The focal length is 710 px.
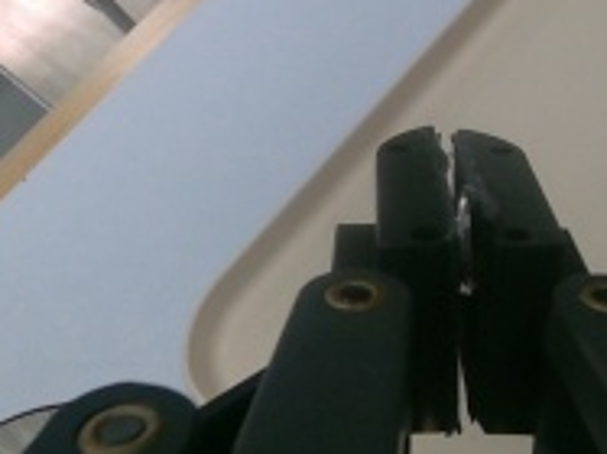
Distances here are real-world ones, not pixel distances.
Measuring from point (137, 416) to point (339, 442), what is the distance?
0.064 feet

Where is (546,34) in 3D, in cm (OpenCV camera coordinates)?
(9.7, -7.7, 26.8)

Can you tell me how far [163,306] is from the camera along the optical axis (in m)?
0.312

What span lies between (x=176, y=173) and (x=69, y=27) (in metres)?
2.447

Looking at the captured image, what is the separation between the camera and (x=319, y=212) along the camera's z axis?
11.14 inches

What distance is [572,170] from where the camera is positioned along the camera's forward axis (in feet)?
0.744

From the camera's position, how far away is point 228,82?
0.389 metres

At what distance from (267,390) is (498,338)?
3.4 cm

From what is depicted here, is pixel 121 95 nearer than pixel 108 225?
No

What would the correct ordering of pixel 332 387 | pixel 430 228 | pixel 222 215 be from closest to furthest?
1. pixel 332 387
2. pixel 430 228
3. pixel 222 215

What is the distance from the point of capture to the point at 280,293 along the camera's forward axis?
0.891 ft

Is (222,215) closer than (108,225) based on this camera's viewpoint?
Yes

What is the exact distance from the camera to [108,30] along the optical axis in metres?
2.392

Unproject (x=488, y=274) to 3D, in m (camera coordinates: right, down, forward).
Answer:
(0.023, 0.006, 0.085)

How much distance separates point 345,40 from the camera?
0.351m

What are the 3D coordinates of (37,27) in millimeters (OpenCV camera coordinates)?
(-992, -756, 2782)

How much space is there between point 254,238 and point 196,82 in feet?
0.523

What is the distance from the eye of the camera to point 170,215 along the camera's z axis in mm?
348

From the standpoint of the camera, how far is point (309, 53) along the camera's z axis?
1.186 feet

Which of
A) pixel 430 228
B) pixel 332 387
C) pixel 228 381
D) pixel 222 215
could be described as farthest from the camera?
pixel 222 215

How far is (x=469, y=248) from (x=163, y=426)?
4.7cm

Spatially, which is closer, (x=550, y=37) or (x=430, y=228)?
(x=430, y=228)
